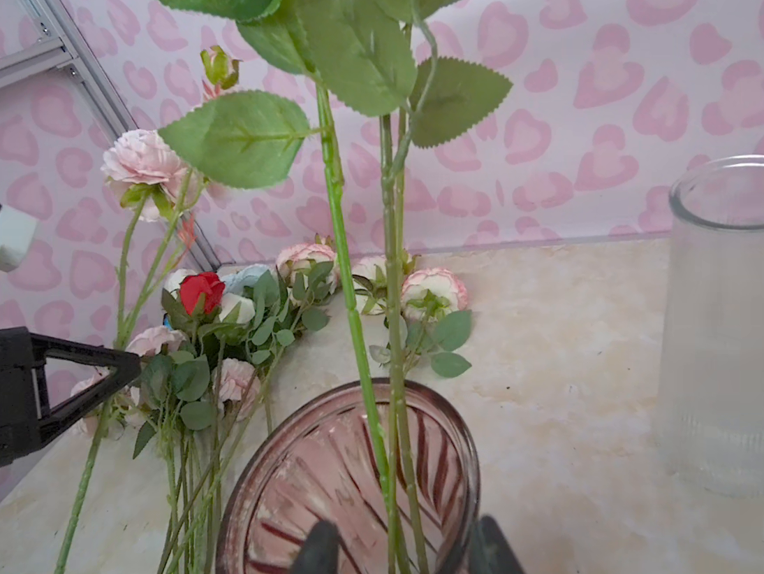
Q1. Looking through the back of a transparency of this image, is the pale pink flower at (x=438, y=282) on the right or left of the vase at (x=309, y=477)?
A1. Left

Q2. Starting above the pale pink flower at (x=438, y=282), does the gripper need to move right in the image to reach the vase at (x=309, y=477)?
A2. No

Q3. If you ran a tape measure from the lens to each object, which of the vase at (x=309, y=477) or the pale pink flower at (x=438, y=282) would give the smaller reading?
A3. The vase

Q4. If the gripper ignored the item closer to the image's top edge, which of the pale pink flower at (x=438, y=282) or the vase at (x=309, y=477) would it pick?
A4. The vase

